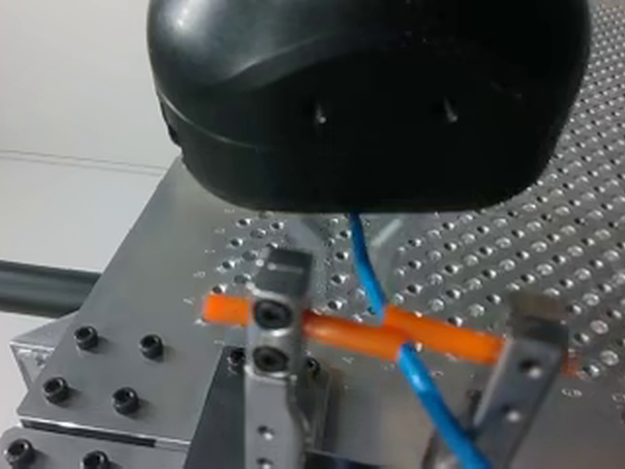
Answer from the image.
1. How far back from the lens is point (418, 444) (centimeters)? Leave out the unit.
24.0
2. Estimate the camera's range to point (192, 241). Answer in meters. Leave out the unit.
0.334
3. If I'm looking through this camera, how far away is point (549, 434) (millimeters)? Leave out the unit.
248
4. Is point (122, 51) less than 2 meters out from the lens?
yes
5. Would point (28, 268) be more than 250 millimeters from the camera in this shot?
yes
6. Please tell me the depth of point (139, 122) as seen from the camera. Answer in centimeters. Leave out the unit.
151.1
